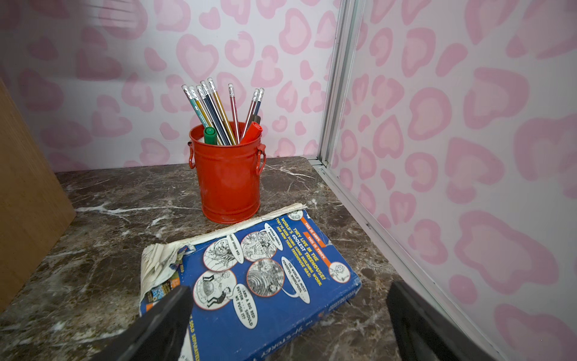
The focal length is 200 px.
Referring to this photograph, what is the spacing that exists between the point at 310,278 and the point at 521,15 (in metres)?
0.33

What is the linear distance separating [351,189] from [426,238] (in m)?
0.19

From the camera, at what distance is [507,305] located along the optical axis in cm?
23.2

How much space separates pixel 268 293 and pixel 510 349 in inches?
11.32

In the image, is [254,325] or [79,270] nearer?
[254,325]

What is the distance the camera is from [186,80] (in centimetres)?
40.0

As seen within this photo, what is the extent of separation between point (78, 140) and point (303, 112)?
469 mm

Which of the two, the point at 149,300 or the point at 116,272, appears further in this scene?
the point at 116,272

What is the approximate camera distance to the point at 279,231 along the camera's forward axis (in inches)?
9.96

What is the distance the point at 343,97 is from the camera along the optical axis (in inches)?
18.76

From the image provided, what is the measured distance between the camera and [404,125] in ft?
1.11

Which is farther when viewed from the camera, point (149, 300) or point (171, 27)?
point (171, 27)

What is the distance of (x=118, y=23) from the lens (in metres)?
0.34

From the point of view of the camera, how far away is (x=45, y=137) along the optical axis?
1.229ft

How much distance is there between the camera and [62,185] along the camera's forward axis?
1.110ft

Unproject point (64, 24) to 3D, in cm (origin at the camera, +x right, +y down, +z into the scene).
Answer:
(-34.9, -23.1, 31.9)

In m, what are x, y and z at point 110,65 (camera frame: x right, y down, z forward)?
(-0.310, -0.191, 0.357)
